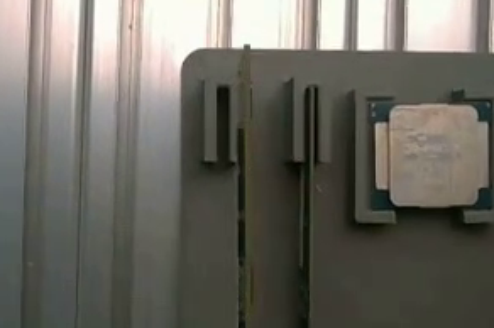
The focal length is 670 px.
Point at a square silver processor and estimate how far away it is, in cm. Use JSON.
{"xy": [433, 146], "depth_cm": 28.0}
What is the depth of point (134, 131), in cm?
29.7
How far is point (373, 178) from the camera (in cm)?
28.2
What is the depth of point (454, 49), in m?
0.30
